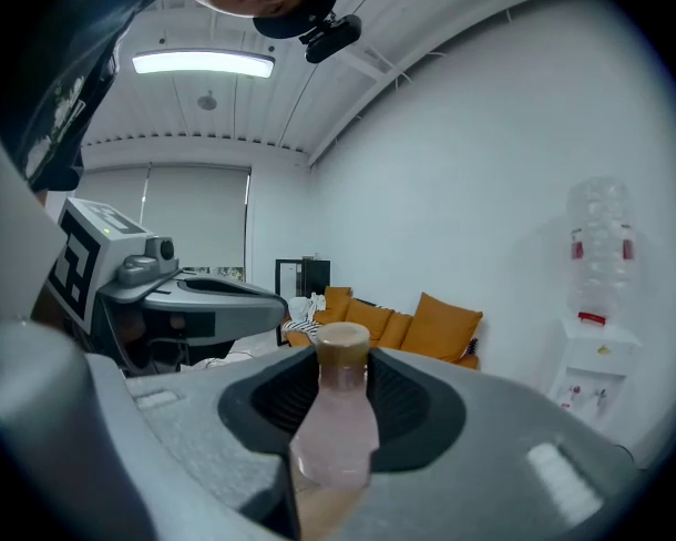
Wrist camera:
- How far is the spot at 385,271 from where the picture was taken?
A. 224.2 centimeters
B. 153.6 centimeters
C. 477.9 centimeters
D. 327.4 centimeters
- B.
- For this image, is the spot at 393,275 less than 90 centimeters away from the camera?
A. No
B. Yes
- A.
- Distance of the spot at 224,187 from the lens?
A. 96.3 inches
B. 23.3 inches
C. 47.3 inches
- A.
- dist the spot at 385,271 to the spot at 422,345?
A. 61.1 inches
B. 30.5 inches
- B.
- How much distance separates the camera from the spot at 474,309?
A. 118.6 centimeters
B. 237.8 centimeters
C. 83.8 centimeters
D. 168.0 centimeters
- C.
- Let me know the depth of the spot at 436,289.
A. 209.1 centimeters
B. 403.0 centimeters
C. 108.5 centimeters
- C.
